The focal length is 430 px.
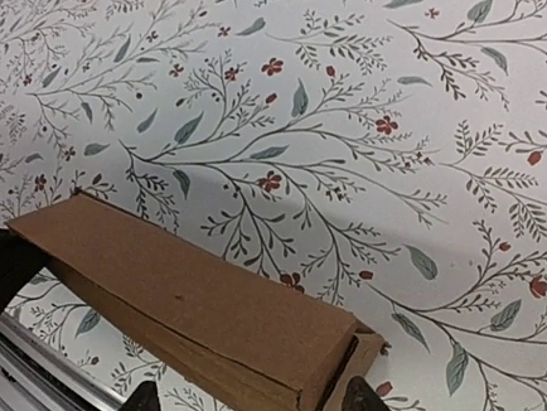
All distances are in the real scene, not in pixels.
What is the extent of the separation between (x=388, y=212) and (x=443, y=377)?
4.19 inches

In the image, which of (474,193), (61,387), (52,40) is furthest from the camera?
(52,40)

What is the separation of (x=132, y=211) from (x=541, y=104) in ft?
1.025

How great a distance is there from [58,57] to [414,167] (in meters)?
0.413

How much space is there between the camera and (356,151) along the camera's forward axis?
28.2 cm

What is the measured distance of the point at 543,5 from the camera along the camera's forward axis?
0.259 metres

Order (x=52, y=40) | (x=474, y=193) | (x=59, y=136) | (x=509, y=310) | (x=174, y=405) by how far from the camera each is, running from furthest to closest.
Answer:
(x=52, y=40) > (x=59, y=136) > (x=174, y=405) > (x=474, y=193) > (x=509, y=310)

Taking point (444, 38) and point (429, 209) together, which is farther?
point (444, 38)

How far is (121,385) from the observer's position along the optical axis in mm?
290

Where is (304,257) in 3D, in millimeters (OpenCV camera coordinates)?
(20, 33, 274)

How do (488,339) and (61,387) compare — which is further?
(61,387)

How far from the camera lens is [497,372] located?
21.3cm

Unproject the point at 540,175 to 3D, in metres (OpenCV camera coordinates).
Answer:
(0.167, -0.016, 0.234)

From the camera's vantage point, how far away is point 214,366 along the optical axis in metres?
0.157

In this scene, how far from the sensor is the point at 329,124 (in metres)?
0.294

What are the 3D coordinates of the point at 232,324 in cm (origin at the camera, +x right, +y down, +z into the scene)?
(-1.5, 4.4, 15.4)

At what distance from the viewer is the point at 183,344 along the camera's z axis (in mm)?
158

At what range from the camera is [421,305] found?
240 mm

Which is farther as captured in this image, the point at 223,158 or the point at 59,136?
the point at 59,136

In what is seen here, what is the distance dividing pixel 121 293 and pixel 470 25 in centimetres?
28.9

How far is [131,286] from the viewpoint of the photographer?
0.554 feet

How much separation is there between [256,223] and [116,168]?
5.68 inches

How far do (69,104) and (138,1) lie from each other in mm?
135
